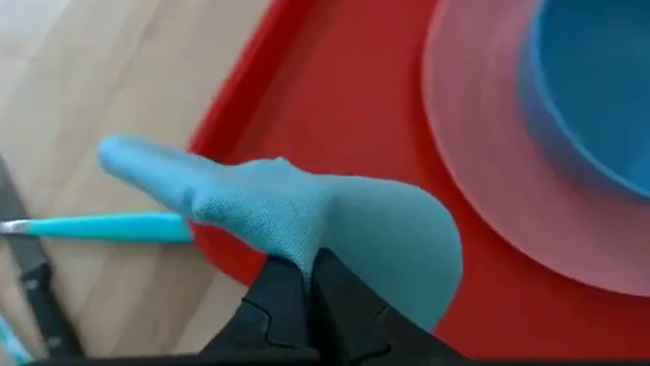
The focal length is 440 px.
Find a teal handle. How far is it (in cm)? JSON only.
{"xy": [134, 227], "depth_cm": 28.3}
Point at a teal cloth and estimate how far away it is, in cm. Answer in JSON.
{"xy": [293, 210], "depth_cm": 10.4}
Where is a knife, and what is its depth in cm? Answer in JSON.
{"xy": [29, 255], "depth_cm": 28.9}
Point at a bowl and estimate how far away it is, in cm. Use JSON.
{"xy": [610, 68], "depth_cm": 27.8}
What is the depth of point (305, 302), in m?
0.08
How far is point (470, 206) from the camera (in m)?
0.28
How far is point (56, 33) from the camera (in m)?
0.32
